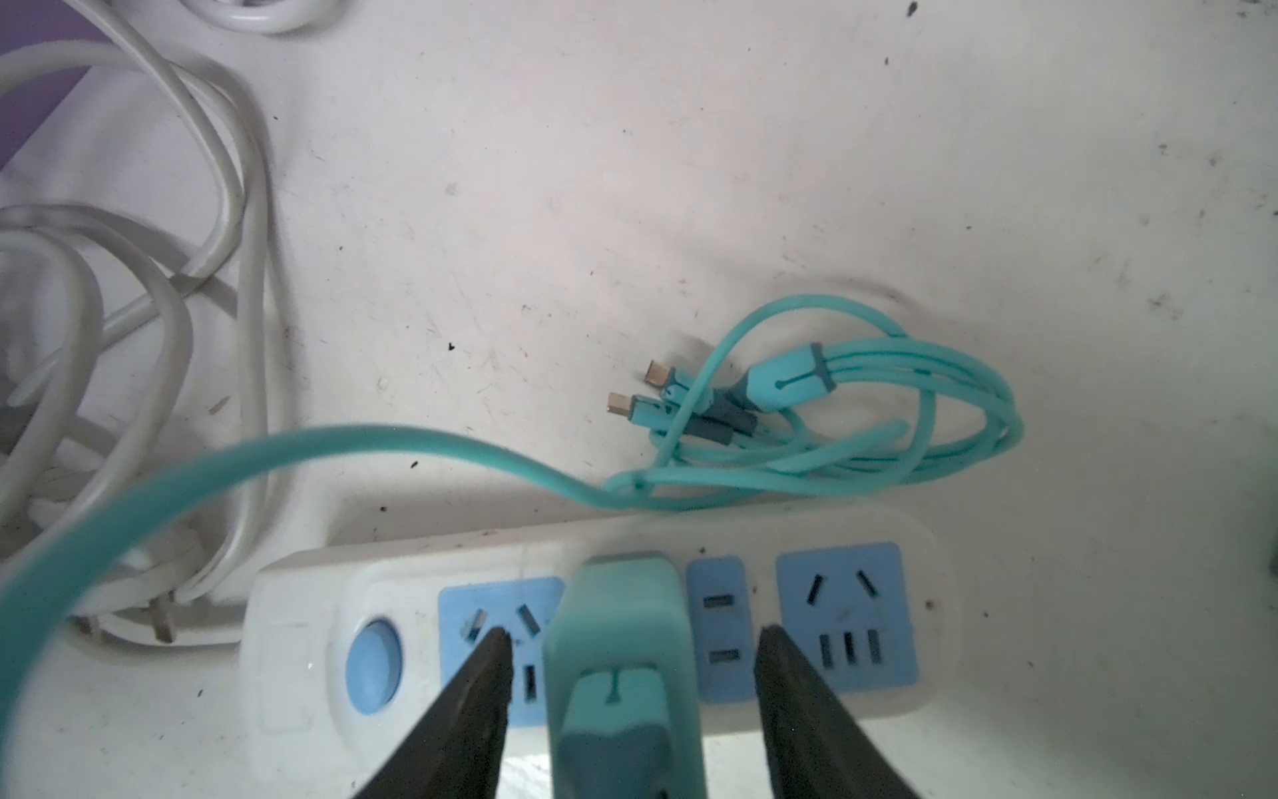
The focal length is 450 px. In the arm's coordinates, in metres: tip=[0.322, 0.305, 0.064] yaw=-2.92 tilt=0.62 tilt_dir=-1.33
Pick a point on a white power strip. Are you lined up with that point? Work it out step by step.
White power strip: pixel (330, 589)
Going straight down, the gripper lands at: (632, 648)
Gap right in the picture: about -0.081 m
Gap up in the picture: about 0.006 m
Picture right, in the arm's axes = (cos(yaw), sin(yaw)) = (cos(-2.92), sin(-2.92)) = (-0.976, -0.220)
Picture up, in the arm's axes = (-sin(yaw), cos(yaw)) = (0.220, -0.976)
Move = gap right * picture right + gap up * picture up = -0.081 * (-0.976, -0.220) + 0.006 * (0.220, -0.976) = (0.080, 0.012) m
New position = tip + move = (0.322, 0.305) + (0.080, 0.012) = (0.402, 0.317) m
Distance to move = sqrt(0.080^2 + 0.012^2) = 0.081 m
Lined up (within 0.02 m)? 0.081 >= 0.02, so no
